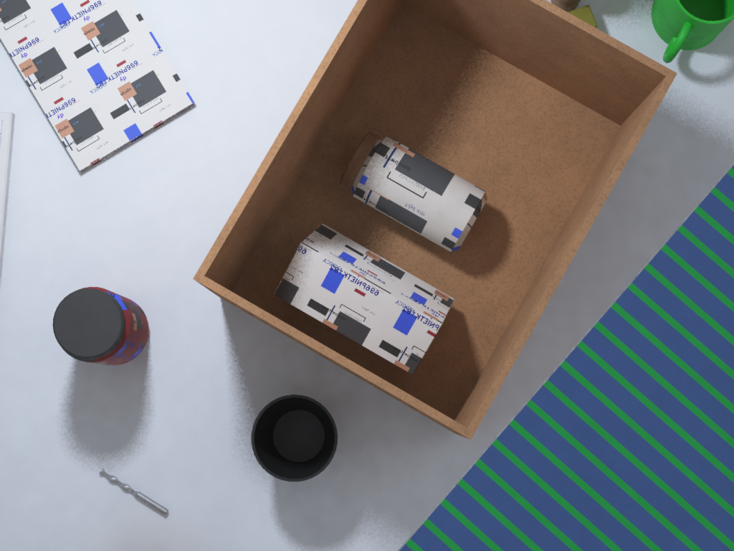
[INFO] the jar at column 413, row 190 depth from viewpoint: 1.33 m.
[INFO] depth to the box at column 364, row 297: 1.29 m.
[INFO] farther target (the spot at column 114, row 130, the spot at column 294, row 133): The spot at column 114, row 130.
